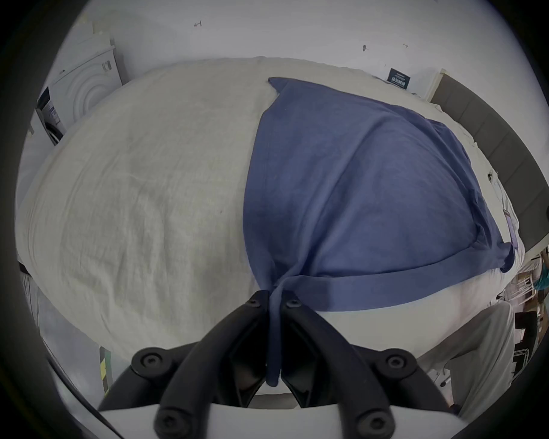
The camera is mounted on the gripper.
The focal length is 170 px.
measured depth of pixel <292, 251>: 142 mm
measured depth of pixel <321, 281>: 132 mm
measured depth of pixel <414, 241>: 157 mm
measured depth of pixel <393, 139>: 236 mm
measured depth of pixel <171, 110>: 250 mm
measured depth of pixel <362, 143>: 215 mm
